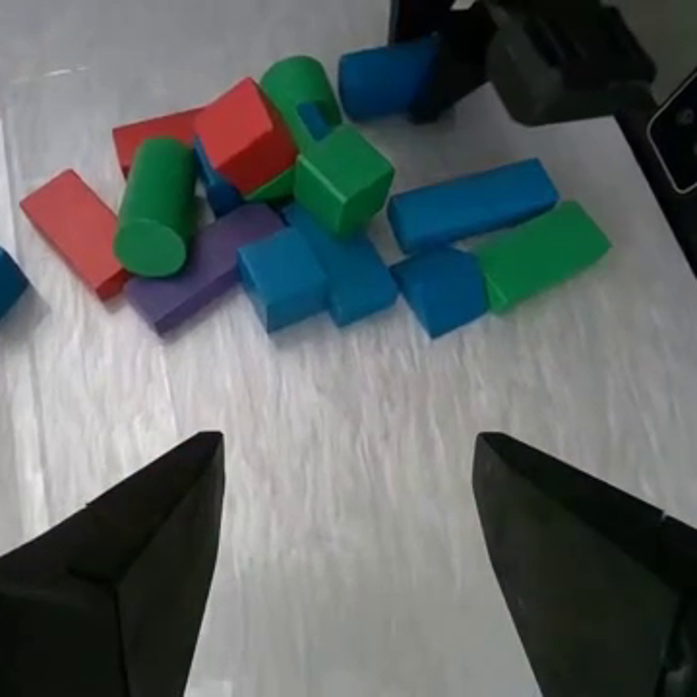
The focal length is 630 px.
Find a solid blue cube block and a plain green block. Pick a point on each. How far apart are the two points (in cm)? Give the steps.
Solid blue cube block: pixel (475, 204), depth ≈ 28.6 cm
Plain green block: pixel (545, 250), depth ≈ 27.8 cm
Difference in the image plane ≈ 3.6 cm
Depth difference = 28.6 - 27.8 = 0.8 cm
Distance = √(difference in the image plane² + depth difference²) = √(3.6² + 0.8²) = 3.7 cm
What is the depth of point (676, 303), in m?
0.285
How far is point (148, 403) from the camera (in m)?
0.268
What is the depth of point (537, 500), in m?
0.080
